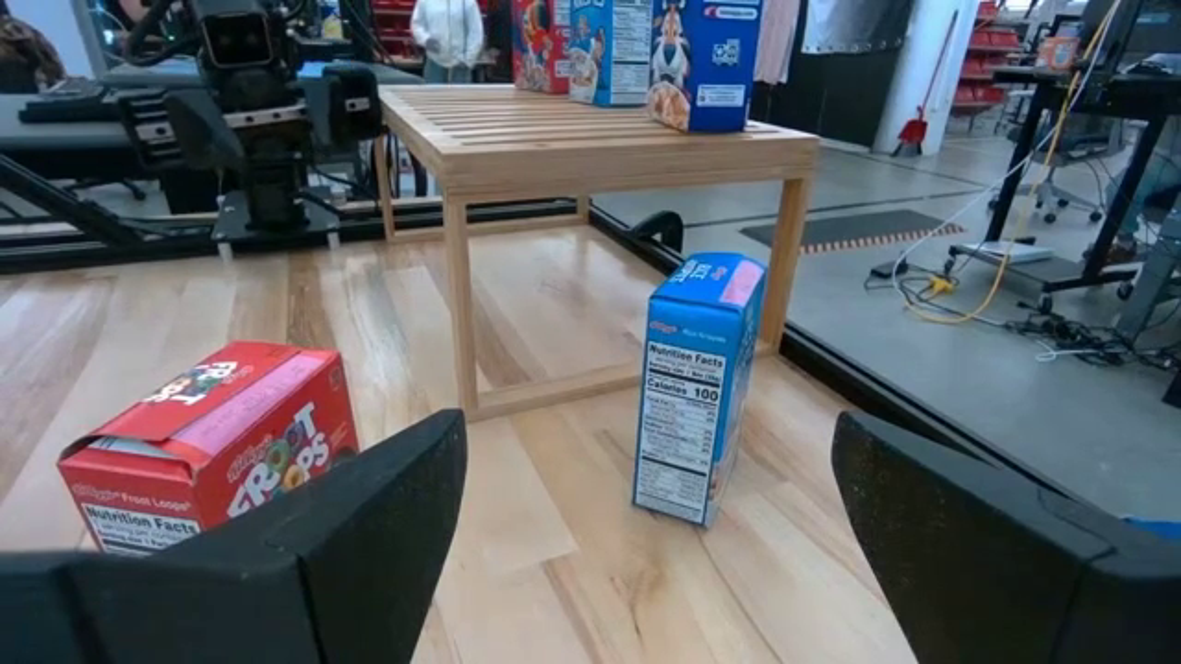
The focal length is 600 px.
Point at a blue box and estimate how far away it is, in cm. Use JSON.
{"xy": [700, 390], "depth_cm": 27.2}
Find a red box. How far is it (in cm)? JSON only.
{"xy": [213, 452], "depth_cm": 16.1}
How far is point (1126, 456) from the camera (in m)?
1.956
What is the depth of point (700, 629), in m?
0.250
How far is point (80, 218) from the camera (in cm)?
57.8
